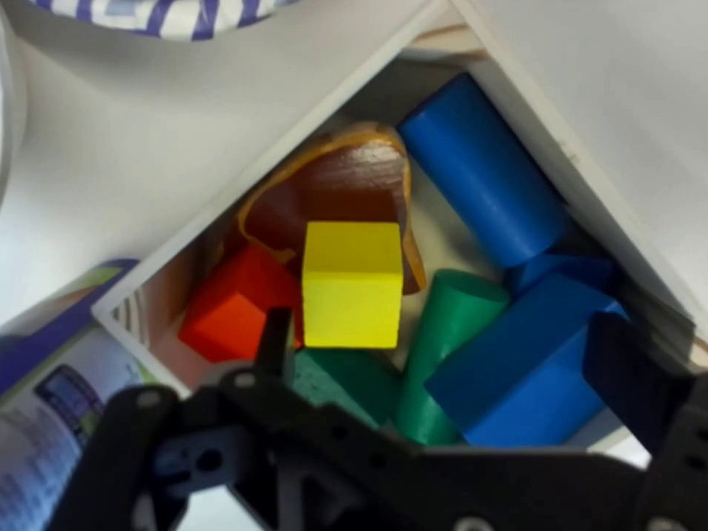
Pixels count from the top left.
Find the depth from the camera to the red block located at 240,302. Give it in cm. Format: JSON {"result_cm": 16.9}
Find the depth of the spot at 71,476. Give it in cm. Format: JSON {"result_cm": 8.6}
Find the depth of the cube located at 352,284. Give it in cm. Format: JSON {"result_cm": 16.1}
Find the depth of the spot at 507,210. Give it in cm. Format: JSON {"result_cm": 17.6}
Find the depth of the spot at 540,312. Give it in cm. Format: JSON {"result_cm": 17.8}
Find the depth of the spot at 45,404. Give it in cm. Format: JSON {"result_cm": 12.5}
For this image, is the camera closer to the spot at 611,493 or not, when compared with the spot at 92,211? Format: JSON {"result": true}
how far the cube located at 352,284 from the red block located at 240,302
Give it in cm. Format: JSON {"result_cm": 3.7}
